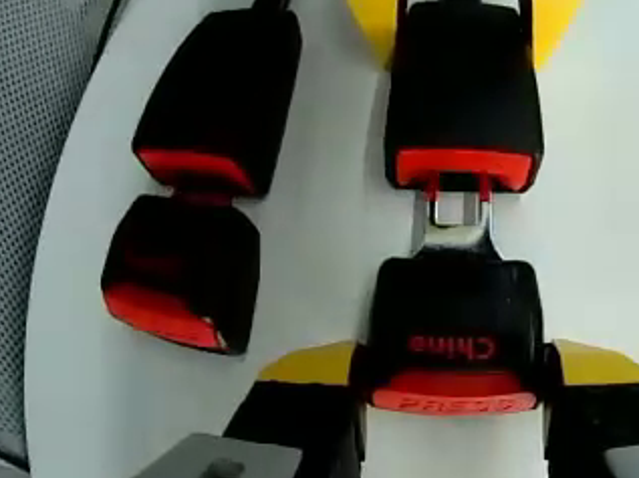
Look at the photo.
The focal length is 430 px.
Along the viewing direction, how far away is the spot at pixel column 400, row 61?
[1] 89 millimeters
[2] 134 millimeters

[2] 134 millimeters

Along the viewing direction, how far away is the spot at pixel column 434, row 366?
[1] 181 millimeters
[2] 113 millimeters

[2] 113 millimeters

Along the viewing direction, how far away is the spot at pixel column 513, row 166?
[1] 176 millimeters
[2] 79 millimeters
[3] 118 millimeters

[3] 118 millimeters

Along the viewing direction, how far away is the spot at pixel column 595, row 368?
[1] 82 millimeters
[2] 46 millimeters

[1] 82 millimeters

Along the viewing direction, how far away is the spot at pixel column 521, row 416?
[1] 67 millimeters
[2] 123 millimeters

[2] 123 millimeters

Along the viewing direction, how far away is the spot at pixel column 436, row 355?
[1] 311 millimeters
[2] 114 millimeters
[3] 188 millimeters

[2] 114 millimeters

